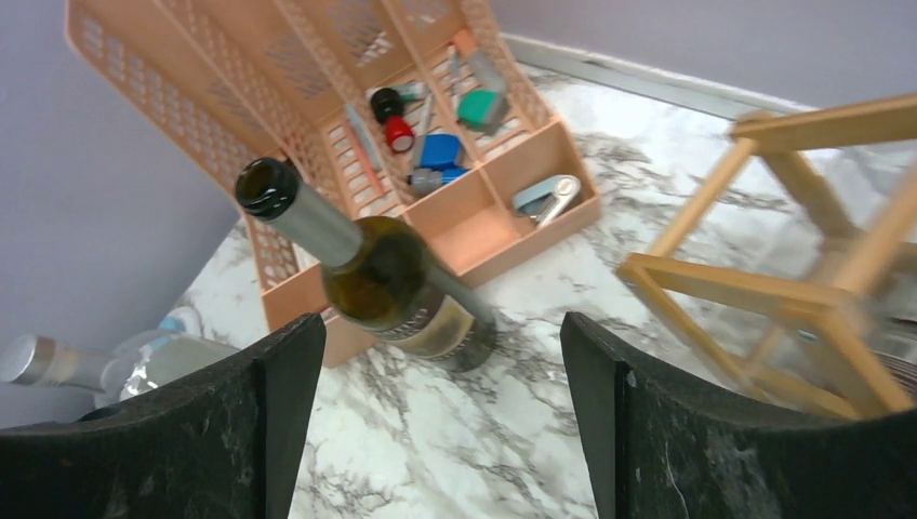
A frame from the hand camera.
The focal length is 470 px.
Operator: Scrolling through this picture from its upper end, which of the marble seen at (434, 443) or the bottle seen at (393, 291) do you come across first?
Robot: the bottle
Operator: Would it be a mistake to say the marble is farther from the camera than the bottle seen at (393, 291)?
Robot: no
